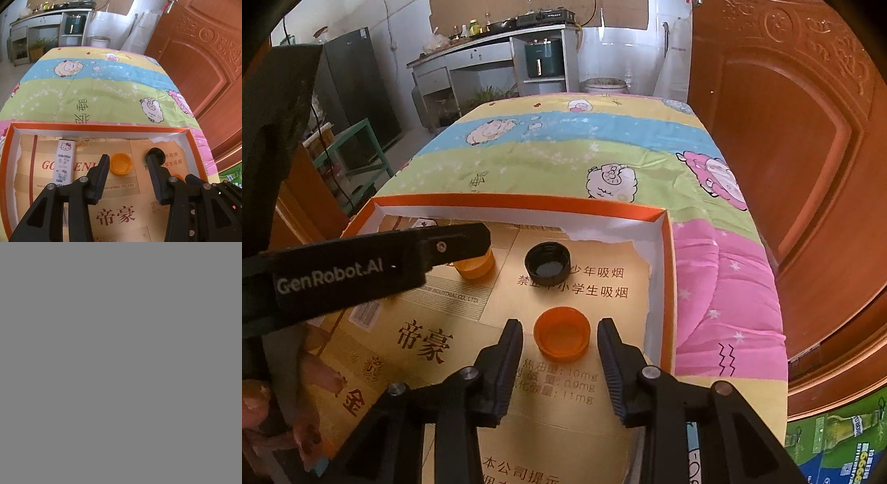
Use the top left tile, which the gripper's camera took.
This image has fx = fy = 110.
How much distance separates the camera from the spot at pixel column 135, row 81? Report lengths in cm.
About 30.1 cm.
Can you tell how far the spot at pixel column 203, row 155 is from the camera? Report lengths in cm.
About 20.0 cm.
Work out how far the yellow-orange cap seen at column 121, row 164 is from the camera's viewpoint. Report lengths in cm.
About 14.5 cm.
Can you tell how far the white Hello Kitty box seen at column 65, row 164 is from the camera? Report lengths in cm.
About 12.3 cm.
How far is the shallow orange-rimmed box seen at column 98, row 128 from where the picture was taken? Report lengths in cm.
About 15.1 cm.
